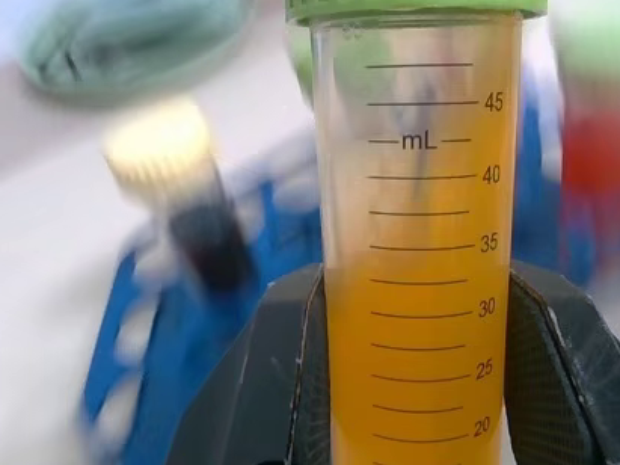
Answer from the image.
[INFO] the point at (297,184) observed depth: 0.27 m.
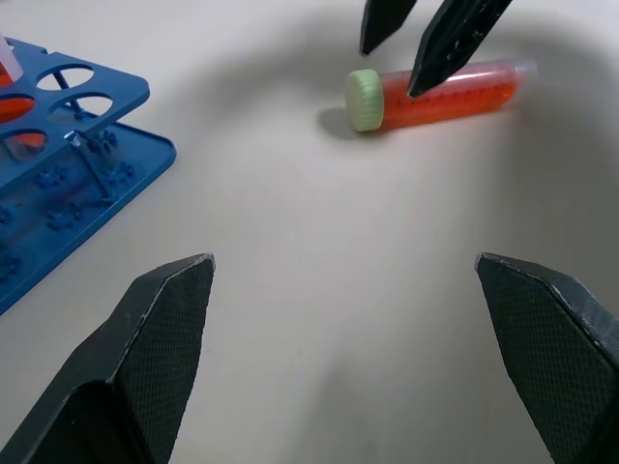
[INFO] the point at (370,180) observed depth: 0.19 m.
